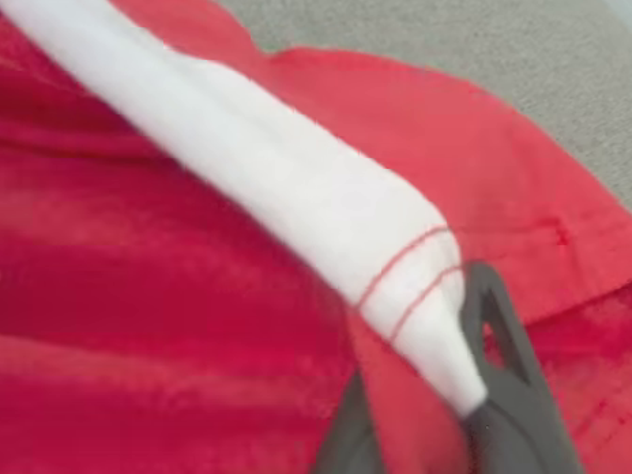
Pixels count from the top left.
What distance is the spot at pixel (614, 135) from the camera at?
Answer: 21.6 centimeters.
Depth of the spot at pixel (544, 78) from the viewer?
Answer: 22.2 centimeters.
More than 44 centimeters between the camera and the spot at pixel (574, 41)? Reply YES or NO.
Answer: NO.
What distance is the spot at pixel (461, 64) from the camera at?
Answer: 21.4 centimeters.
